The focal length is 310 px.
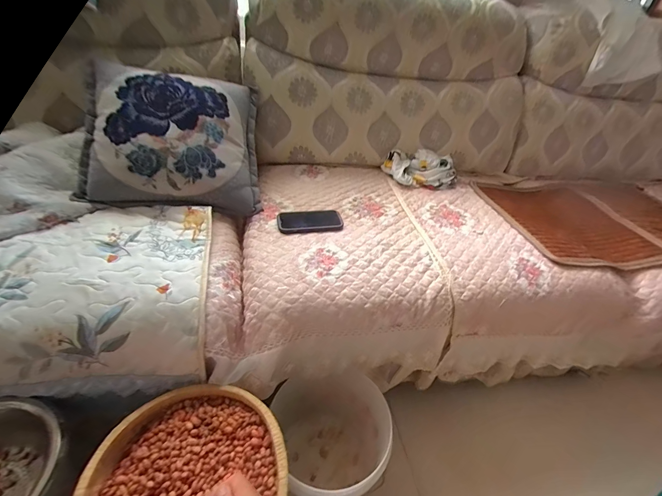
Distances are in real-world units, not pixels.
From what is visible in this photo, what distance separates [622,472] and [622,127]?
3.628 feet

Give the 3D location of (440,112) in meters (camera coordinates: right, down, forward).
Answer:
(0.354, -0.437, 1.011)

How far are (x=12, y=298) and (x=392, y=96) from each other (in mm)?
1011

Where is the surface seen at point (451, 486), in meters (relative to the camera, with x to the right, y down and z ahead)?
(0.294, 0.582, 0.764)

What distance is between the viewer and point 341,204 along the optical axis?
2.776 ft

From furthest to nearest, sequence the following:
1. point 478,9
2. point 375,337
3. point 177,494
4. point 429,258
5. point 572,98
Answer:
point 572,98
point 478,9
point 429,258
point 375,337
point 177,494

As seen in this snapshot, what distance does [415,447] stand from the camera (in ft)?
2.678

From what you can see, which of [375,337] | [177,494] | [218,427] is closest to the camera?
[177,494]

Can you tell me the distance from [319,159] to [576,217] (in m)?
0.786

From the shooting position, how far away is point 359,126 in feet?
3.205

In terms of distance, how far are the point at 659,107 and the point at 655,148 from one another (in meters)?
0.144

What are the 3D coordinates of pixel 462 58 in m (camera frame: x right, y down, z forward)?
(0.415, -0.599, 0.993)

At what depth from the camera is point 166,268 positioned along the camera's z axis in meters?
0.599

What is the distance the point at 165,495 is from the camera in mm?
461

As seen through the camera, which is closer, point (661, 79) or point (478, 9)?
point (478, 9)

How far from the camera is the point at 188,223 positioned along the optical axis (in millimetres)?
711

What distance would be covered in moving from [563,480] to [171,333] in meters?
1.010

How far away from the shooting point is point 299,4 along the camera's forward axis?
881 millimetres

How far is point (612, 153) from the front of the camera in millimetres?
1152

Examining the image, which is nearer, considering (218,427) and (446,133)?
(218,427)

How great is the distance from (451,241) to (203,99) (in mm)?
705

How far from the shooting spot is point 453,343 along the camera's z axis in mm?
701

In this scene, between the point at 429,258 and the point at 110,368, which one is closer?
the point at 110,368
